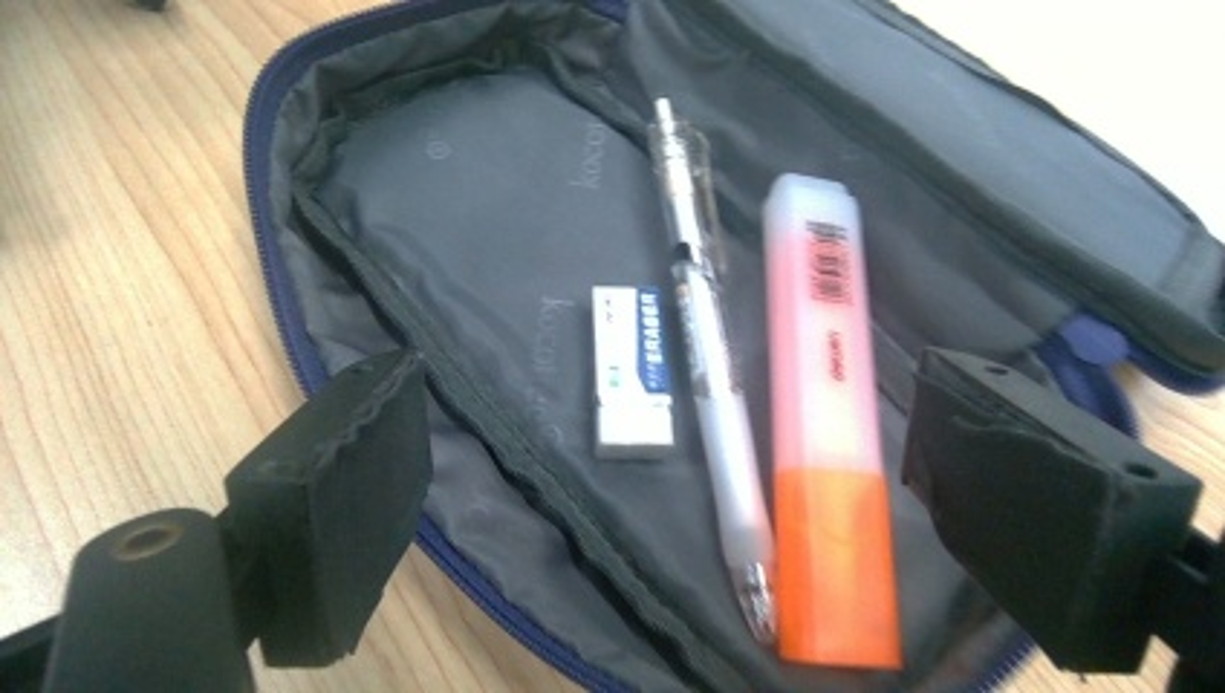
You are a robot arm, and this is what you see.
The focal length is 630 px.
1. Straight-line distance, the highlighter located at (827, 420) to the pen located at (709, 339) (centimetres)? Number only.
3.5
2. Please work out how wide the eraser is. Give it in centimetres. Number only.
1.7
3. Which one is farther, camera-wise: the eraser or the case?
case
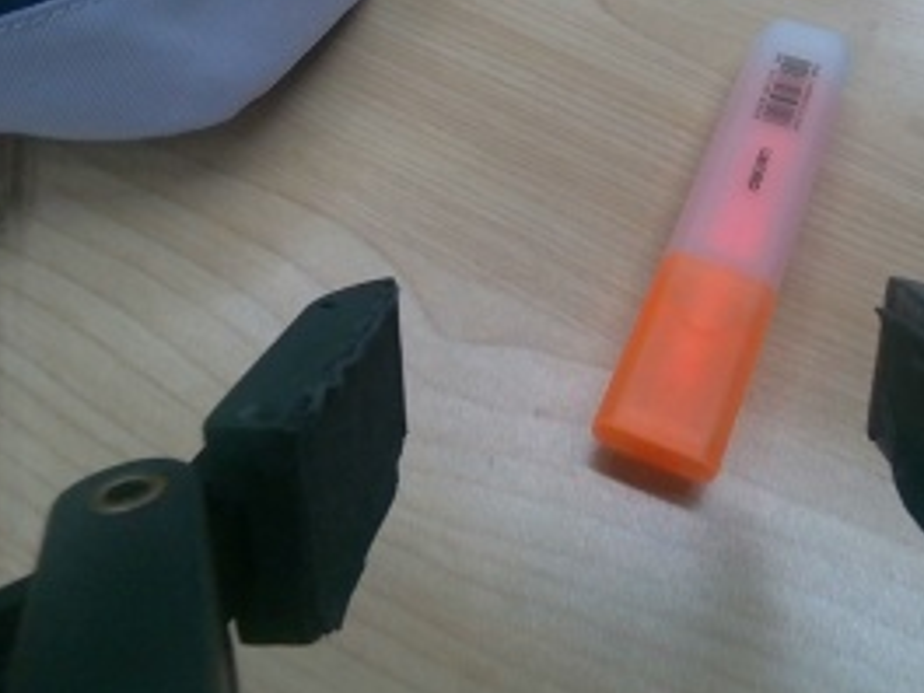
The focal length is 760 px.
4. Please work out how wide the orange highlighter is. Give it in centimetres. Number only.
2.2
